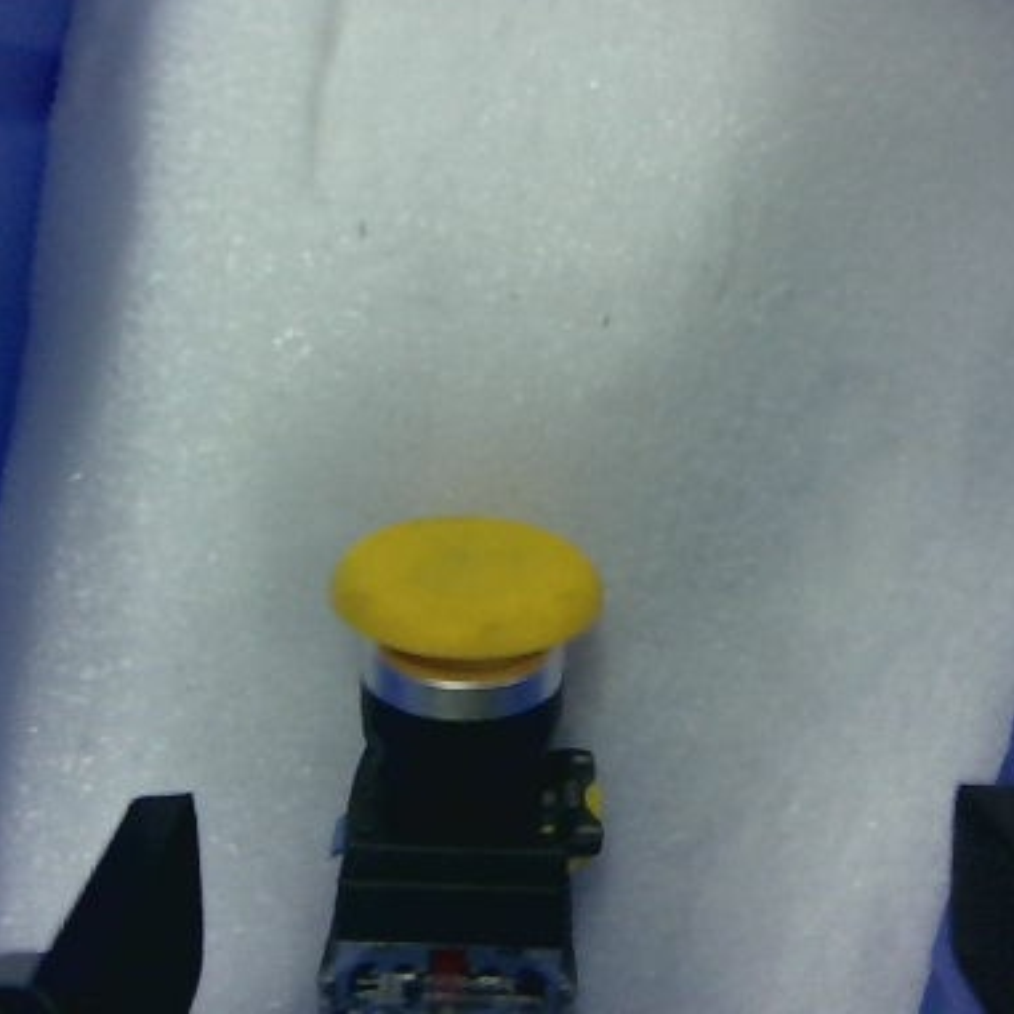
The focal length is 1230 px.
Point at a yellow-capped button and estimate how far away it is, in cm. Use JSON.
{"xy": [437, 586], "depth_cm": 17.1}
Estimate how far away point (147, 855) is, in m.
0.129
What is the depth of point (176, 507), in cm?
19.6
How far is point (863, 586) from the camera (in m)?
0.196
